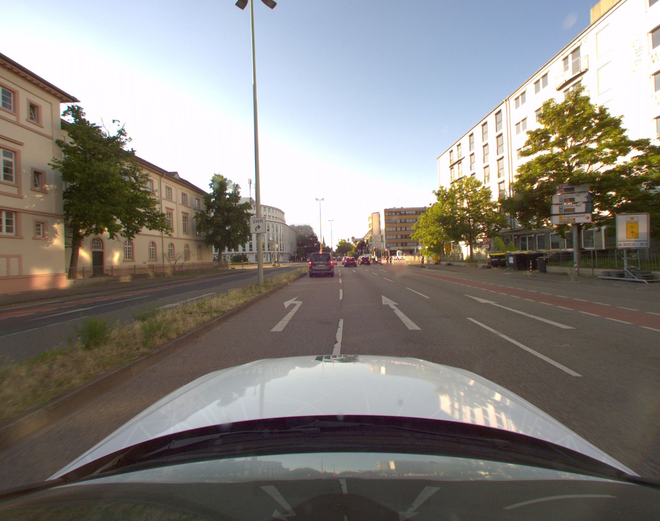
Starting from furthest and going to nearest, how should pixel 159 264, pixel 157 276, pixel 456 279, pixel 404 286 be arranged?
pixel 159 264, pixel 157 276, pixel 456 279, pixel 404 286

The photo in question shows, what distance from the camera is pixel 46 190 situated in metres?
16.7

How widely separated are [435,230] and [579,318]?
33.1 metres

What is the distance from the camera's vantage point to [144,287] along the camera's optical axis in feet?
62.1

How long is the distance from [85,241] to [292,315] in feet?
87.3

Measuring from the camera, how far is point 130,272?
93.3 feet

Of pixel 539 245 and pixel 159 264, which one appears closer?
pixel 539 245

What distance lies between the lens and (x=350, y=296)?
33.4ft

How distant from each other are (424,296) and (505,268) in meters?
17.5

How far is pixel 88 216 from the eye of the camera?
16989mm

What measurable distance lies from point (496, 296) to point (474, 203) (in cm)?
2181

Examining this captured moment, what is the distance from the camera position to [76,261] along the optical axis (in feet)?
64.3

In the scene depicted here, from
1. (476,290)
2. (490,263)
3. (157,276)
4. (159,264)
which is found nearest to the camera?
(476,290)

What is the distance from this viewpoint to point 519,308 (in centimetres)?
733

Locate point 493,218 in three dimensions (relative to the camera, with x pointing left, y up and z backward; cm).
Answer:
(-1645, 418, -2618)

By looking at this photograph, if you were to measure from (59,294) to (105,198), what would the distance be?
23.0 ft

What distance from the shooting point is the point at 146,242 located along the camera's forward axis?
30.9m

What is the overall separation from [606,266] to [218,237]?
40.9 m

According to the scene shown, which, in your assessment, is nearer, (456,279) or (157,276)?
(456,279)

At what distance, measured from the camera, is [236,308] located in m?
7.52

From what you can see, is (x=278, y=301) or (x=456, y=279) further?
(x=456, y=279)

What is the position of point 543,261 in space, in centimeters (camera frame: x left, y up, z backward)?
(-1456, -9, -1772)

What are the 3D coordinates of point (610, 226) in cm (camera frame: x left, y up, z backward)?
(-1489, 175, -1372)
